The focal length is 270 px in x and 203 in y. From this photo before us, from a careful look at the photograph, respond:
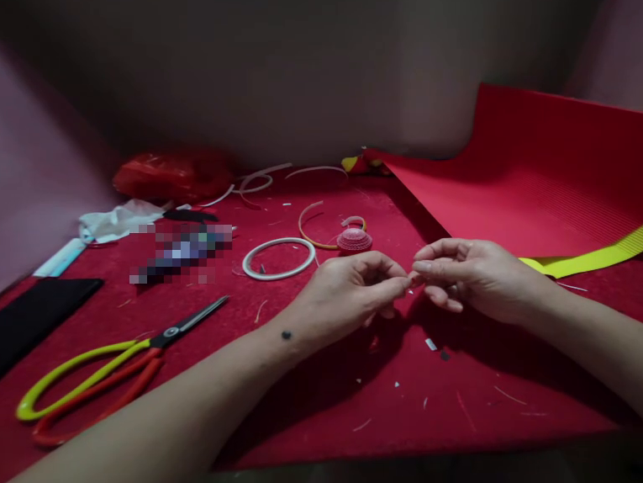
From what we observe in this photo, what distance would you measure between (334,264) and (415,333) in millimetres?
124

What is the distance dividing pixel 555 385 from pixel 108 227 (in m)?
0.604

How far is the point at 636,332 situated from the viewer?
12.8cm

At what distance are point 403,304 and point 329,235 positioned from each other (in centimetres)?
17.1

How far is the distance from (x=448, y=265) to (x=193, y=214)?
0.427 m

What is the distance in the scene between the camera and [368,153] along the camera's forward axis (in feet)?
1.705

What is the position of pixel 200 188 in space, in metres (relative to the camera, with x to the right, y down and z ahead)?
(-0.200, -0.123, 0.530)

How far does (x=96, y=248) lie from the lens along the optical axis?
47.7 centimetres

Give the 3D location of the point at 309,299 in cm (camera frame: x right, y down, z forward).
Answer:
(-0.6, 5.2, 19.0)

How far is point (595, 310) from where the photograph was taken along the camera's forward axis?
0.142 meters

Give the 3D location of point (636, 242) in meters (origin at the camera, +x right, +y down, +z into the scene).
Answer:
(0.355, 0.003, 0.225)

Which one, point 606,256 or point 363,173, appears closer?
point 606,256

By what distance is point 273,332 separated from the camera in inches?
7.41

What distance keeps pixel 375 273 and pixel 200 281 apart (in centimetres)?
22.3

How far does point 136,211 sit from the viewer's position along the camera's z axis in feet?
1.671

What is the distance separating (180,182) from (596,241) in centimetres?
61.0

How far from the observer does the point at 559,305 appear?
148mm

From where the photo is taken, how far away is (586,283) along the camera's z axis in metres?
0.226

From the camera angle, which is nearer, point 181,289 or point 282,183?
point 181,289

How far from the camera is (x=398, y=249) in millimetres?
332
